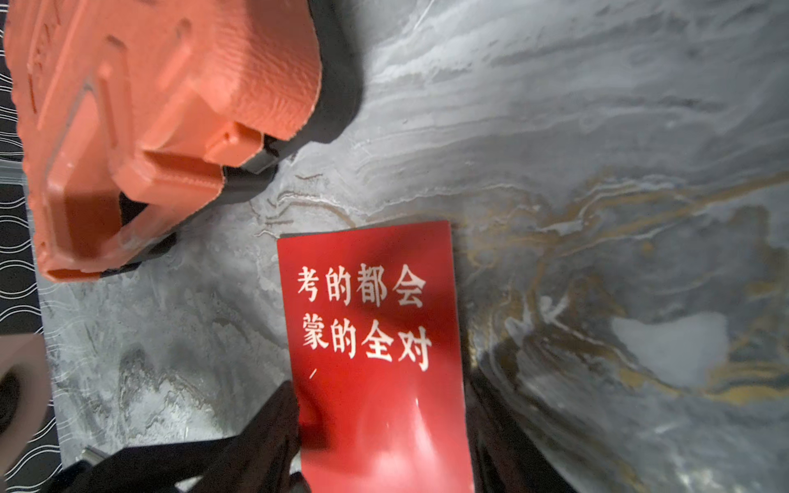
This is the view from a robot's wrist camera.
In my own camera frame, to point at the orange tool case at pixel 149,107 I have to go up.
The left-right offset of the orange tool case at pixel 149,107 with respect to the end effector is 7.4 cm to the left.
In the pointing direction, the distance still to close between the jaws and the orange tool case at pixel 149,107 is 3.1 cm.
